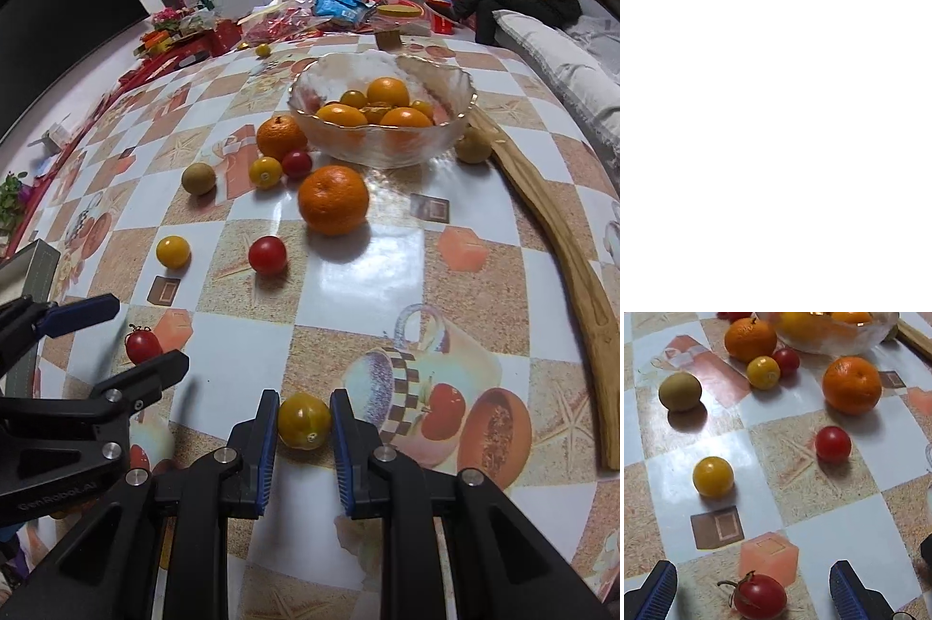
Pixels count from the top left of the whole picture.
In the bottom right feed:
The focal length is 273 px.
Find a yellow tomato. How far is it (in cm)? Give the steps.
Location: (713, 476)
Opposite edges: (713, 456), (713, 499)
Size in pixels = 499 - 456 = 43 px
Actual size ≈ 2.2 cm
Distance from the camera = focal length · actual size / size in pixels = 273 · 2.2 / 43 = 14.0 cm
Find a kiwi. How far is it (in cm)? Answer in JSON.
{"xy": [679, 392], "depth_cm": 15.0}
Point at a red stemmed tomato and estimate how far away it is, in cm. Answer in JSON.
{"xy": [760, 597], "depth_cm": 11.0}
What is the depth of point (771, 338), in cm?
16.8
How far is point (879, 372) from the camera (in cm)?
19.0
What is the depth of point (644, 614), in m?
0.080
